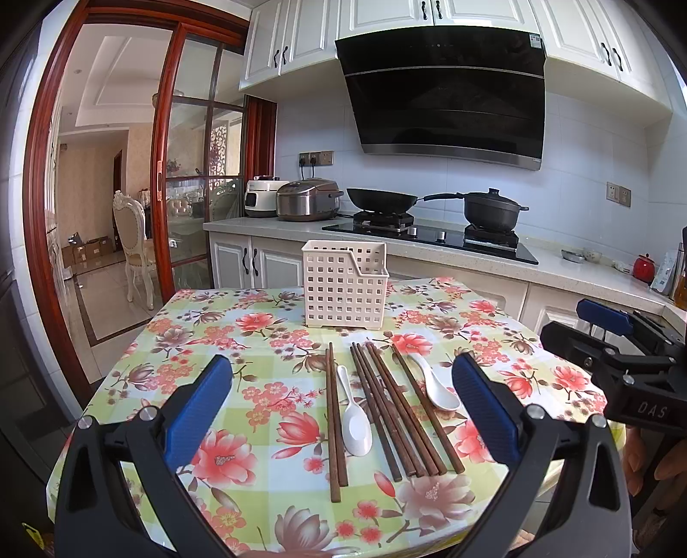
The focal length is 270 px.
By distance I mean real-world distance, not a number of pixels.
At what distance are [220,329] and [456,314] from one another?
0.49m

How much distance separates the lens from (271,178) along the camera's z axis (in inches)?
59.04

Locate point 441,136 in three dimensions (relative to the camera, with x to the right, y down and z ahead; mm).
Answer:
(447, -653, 1035)

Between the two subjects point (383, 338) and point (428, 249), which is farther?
point (428, 249)

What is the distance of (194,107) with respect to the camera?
46.01 inches

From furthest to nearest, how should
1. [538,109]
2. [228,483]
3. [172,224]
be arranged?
1. [172,224]
2. [538,109]
3. [228,483]

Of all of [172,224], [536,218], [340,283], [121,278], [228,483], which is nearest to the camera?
[228,483]

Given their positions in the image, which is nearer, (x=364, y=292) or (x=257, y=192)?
(x=364, y=292)

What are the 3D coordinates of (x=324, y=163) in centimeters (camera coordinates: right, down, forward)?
(-11.5, -70.6, 151.6)

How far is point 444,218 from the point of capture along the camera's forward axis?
1.27 meters

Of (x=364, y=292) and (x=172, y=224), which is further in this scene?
(x=172, y=224)

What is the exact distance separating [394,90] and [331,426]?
124.9 cm

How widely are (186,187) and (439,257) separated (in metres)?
1.42

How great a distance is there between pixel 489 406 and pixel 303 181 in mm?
1338

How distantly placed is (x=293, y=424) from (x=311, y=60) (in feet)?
4.73

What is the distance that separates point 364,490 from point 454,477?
93 mm

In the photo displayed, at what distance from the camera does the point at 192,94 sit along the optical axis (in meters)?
1.12

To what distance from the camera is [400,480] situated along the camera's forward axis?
198 millimetres

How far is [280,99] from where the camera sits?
58.78 inches

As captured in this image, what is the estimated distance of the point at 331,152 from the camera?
4.837 ft

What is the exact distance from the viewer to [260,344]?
0.42 metres

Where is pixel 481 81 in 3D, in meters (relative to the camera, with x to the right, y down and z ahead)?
(0.560, -0.807, 0.746)

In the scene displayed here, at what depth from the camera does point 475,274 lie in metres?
0.72
